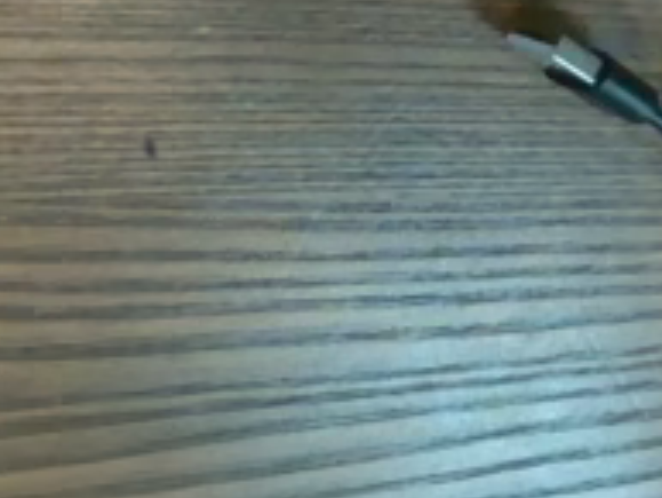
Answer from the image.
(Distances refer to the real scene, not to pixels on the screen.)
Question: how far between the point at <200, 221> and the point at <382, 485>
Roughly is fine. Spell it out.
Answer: Eight centimetres

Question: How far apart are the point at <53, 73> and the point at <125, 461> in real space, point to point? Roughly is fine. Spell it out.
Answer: Seven centimetres

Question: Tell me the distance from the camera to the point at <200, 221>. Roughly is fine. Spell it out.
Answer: Eighteen centimetres

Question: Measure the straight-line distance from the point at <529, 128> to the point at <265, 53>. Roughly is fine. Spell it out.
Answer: Six centimetres

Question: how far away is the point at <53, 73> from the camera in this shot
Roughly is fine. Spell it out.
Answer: Sixteen centimetres

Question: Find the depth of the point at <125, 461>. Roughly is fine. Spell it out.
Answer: Twenty centimetres

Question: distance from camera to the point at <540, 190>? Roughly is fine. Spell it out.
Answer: Twenty-one centimetres

